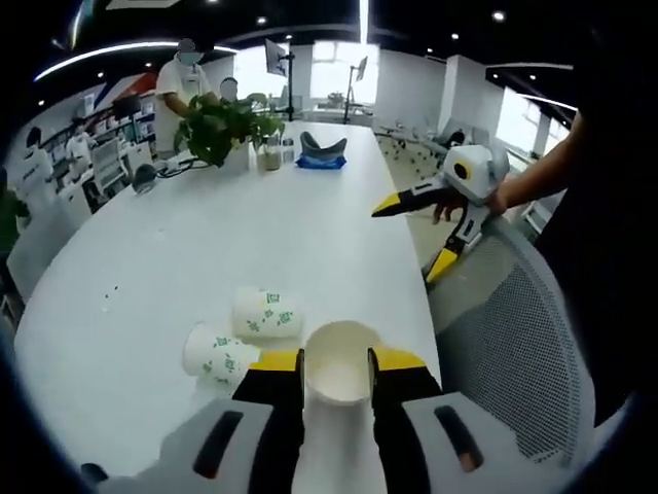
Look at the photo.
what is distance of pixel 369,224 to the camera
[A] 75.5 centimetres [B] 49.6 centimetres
B

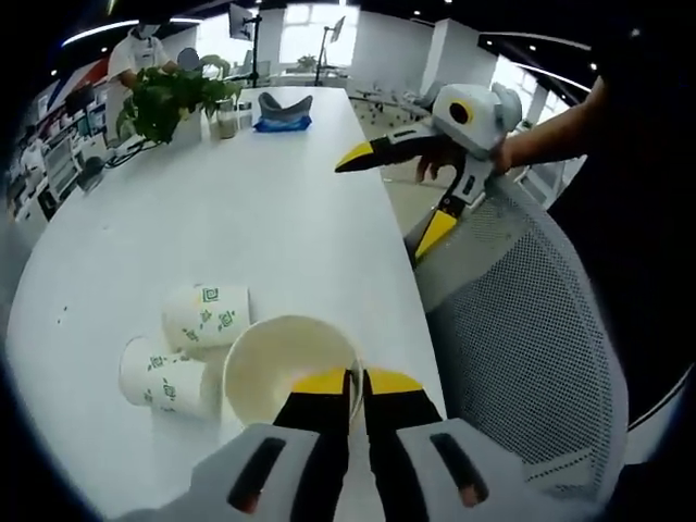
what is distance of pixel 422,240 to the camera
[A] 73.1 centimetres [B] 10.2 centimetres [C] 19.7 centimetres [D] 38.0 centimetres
C

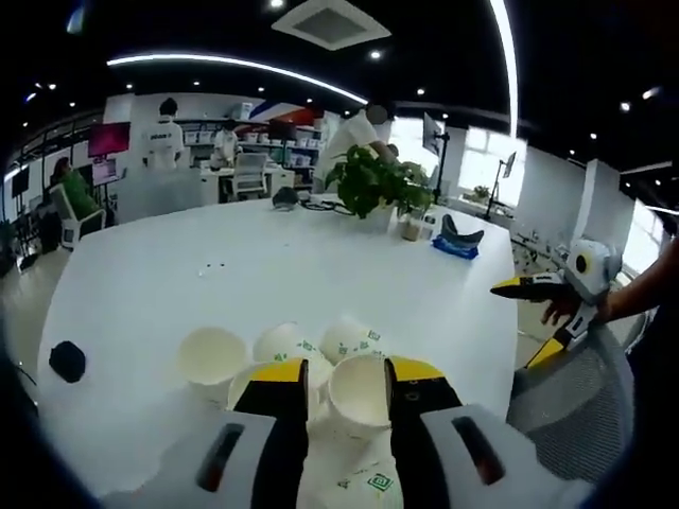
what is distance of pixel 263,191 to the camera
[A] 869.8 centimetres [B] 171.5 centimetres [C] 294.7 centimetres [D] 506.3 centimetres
C

